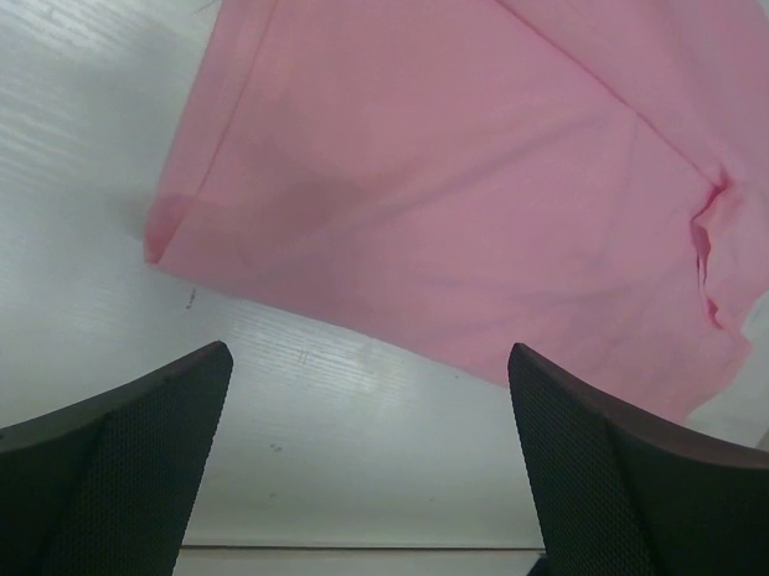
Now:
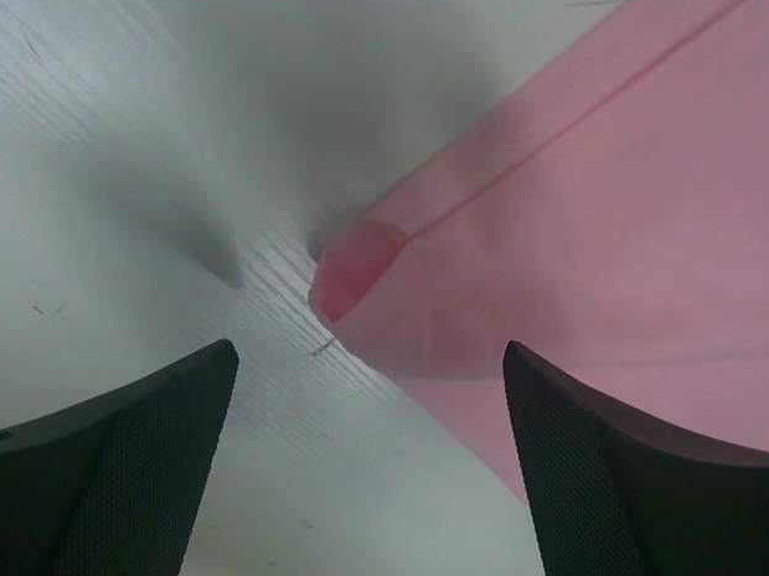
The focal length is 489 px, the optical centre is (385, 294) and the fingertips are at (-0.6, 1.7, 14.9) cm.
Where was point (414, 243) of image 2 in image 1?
[198, 198]
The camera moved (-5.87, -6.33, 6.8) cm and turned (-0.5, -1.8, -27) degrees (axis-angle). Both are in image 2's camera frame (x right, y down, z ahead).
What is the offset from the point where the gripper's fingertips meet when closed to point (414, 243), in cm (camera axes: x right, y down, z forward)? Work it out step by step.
Match in image 1: (198, 198)
Lens distortion: small
With the camera's turn undone = (198, 198) rotated by (0.5, 1.8, 27) degrees = (279, 124)
Parallax in x = 279 - 414 = -135 px
Pixels from centre = 279 - 385 = -106 px
Depth = (focal length * move right - pixels from centre * move ahead) / parallax = (489 * (-5.87) - (-106) * 6.8) / (-135) = (-2870.43 - (-720.8)) / (-135) = -2149.63 / (-135) = 15.9 cm
Right of the camera = (x - centre x) * depth / focal length = (414 - 385) * 15.9 / 489 = 0.9 cm
Down from the camera = (y - centre y) * depth / focal length = (243 - 294) * 15.9 / 489 = -1.7 cm
Offset = (right, down, depth) - fingertips = (0.9, -1.7, 15.9) - (-0.6, 1.7, 14.9) = (1.5, -3.4, 1.0) cm
If I closed now, would that point be between the fingertips? no
